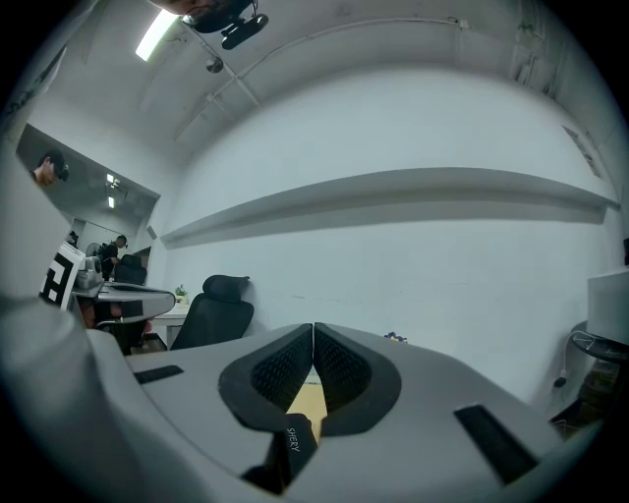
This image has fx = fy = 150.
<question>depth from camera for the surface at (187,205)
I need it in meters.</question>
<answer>Approximately 1.245 m.</answer>
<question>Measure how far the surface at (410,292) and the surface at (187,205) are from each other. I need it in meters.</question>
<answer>Approximately 1.982 m.</answer>
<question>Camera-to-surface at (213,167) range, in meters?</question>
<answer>Approximately 1.199 m.</answer>
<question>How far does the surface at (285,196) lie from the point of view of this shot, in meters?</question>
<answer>Approximately 0.738 m.</answer>
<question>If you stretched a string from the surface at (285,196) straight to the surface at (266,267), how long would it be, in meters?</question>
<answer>Approximately 0.401 m.</answer>
